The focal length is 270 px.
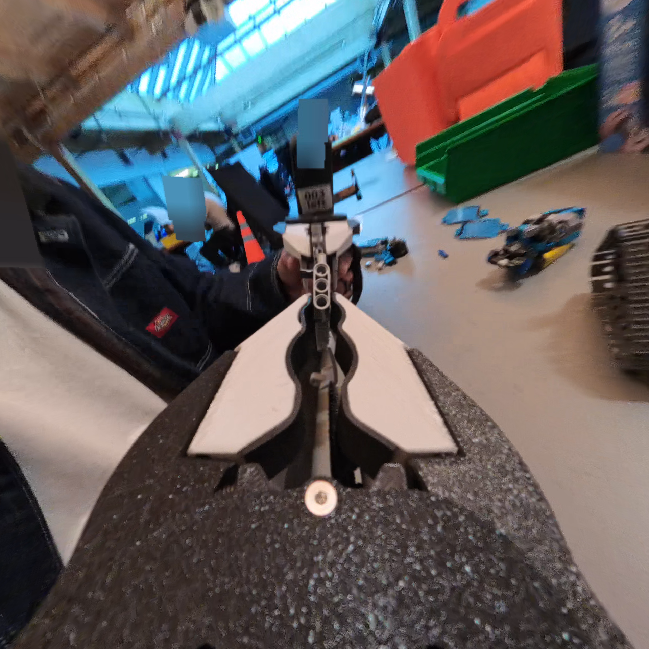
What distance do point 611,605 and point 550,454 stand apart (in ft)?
0.214

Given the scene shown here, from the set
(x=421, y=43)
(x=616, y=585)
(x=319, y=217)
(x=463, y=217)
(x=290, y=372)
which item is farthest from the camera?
(x=421, y=43)

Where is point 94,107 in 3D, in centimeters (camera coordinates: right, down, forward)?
(-348.6, -329.2, 412.7)

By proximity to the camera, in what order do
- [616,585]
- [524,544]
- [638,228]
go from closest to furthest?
1. [524,544]
2. [616,585]
3. [638,228]

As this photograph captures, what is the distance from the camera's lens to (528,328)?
0.241 m

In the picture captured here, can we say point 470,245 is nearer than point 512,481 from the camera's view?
No

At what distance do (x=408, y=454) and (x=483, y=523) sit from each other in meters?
0.018

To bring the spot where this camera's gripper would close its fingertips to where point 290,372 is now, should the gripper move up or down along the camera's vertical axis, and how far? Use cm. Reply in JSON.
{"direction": "down", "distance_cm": 3.0}

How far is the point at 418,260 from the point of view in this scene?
0.417 m

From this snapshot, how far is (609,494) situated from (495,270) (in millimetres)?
242

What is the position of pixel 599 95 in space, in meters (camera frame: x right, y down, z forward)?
(0.422, -0.352, 0.419)

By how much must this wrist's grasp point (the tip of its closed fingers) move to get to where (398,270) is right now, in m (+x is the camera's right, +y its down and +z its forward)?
(0.115, -0.068, 0.271)

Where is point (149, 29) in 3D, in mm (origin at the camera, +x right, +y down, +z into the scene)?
(-2381, -4011, 3699)

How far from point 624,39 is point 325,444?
59.8cm

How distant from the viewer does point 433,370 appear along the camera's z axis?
8.6cm

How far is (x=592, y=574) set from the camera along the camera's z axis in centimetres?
12.4

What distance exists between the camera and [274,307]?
0.397m

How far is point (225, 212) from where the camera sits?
329.3 centimetres

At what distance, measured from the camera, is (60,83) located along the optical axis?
390.7cm

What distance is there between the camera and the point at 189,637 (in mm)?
37

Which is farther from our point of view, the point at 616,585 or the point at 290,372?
the point at 616,585

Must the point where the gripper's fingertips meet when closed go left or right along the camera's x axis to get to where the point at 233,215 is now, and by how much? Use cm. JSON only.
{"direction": "left", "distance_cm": 110.9}

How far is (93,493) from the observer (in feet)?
0.812

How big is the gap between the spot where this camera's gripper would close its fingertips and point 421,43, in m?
0.724

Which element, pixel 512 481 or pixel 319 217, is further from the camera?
pixel 319 217

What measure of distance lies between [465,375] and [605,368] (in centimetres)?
8.7

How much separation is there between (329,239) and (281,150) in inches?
128.42
